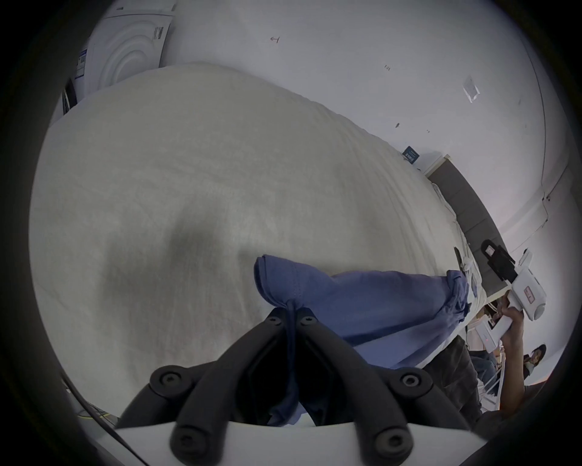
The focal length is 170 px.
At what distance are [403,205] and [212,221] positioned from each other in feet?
1.652

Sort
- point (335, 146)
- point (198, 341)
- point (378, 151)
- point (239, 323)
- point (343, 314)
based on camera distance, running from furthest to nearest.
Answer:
1. point (378, 151)
2. point (335, 146)
3. point (343, 314)
4. point (239, 323)
5. point (198, 341)

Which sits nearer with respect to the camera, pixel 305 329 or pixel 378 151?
pixel 305 329

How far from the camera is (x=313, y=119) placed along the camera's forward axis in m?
0.479

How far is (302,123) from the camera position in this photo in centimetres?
41.1

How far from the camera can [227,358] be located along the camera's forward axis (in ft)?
0.180

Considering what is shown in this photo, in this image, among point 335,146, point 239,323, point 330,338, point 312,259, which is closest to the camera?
point 330,338

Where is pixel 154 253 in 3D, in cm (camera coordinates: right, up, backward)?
(-12.1, -1.8, -12.0)

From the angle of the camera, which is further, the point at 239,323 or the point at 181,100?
the point at 181,100

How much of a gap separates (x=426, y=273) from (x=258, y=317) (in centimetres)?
39.4

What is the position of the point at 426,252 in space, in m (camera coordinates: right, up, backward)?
(0.362, -0.050, -0.371)

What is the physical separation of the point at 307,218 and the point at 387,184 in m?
0.381

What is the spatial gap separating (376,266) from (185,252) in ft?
0.826

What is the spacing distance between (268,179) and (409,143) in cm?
142.5

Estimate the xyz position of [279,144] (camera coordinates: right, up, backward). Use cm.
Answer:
(-2.2, 16.5, -29.1)

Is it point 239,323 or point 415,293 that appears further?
point 415,293

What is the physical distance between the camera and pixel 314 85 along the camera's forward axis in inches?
29.84

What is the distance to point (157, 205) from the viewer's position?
0.140 metres

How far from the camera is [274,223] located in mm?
197

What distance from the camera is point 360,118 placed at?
923mm

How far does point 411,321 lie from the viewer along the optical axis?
196 mm

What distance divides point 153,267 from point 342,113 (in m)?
1.211

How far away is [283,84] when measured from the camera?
0.753 m
